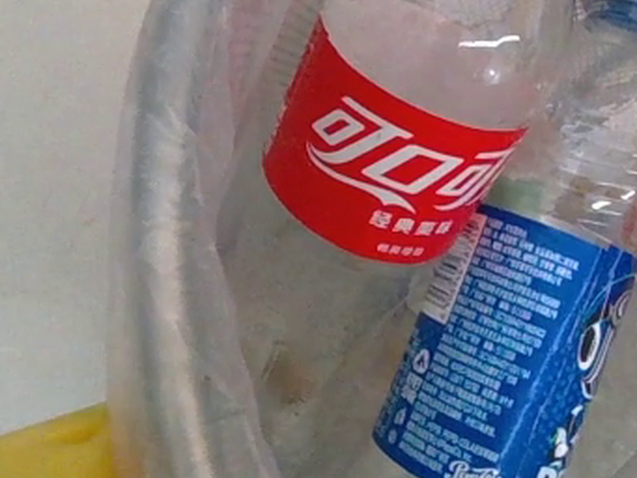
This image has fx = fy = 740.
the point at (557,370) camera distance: 20 cm.
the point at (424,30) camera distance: 16 cm.
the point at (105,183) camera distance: 38 cm.
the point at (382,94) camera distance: 16 cm.
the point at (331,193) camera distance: 18 cm.
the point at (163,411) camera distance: 8 cm.
